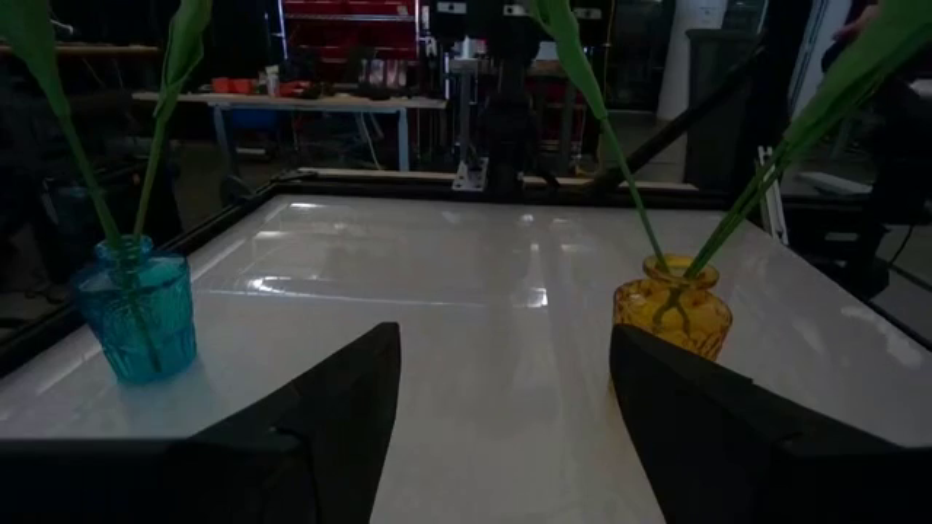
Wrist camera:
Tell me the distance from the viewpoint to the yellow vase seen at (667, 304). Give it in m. About 0.287 metres from the camera.
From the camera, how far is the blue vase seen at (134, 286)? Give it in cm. Roughly 31.1 centimetres.
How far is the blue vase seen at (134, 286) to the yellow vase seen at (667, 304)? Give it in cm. 34.5 centimetres or so.
